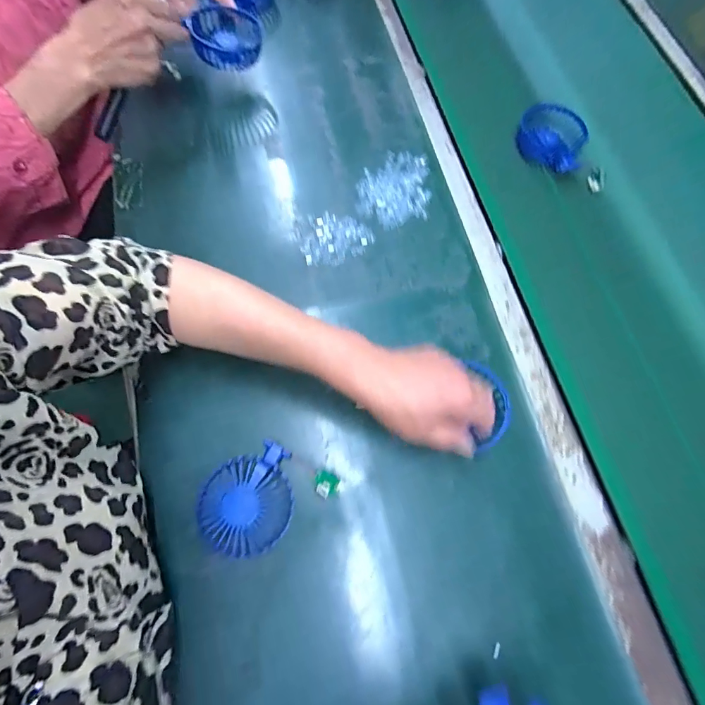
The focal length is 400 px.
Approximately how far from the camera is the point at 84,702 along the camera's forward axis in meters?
0.22

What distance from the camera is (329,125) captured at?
0.55 metres

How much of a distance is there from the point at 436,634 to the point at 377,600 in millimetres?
57

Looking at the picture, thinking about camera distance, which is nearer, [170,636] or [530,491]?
[170,636]

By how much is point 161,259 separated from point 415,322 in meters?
0.26

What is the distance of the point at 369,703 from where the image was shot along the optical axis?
0.34 metres

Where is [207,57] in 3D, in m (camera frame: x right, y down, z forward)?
(-0.183, -0.373, 0.509)

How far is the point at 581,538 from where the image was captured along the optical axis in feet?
1.24

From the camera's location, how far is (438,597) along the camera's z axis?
36.0 centimetres

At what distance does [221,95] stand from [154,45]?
14.6 cm

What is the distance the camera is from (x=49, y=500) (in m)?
0.26

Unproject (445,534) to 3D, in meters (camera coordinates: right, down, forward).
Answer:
(0.088, 0.172, 0.381)

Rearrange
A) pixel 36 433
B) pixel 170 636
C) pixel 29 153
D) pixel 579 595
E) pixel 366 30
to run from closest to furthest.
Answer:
pixel 36 433 → pixel 170 636 → pixel 579 595 → pixel 29 153 → pixel 366 30

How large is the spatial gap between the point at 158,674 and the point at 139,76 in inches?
22.48

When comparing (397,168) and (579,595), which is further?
(397,168)

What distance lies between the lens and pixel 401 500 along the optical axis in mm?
393

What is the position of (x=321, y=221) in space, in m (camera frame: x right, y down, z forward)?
(-0.038, -0.159, 0.487)

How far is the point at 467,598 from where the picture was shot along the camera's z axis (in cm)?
35.8

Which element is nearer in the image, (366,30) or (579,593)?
(579,593)

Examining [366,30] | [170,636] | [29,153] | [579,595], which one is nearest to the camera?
[170,636]

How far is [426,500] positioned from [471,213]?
1.105 feet

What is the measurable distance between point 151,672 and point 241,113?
63.6 cm

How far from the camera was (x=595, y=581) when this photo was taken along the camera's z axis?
14.35 inches
